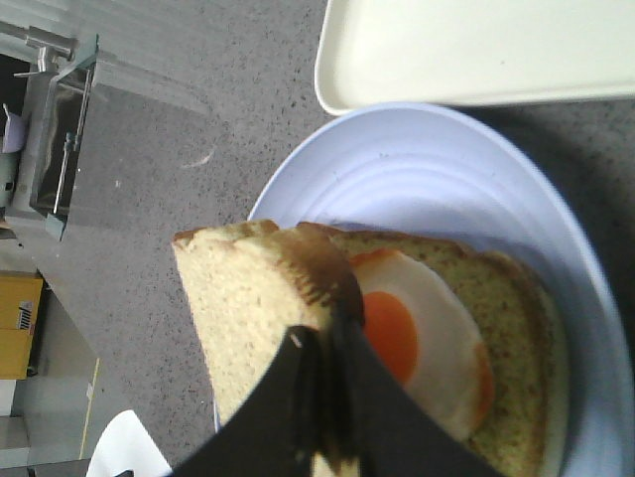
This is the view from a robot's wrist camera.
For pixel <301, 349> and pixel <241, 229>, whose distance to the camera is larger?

pixel <241, 229>

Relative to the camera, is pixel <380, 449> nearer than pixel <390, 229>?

yes

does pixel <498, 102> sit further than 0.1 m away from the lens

yes

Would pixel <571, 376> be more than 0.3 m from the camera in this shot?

no

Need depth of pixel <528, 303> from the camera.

Looks like 0.15 m.

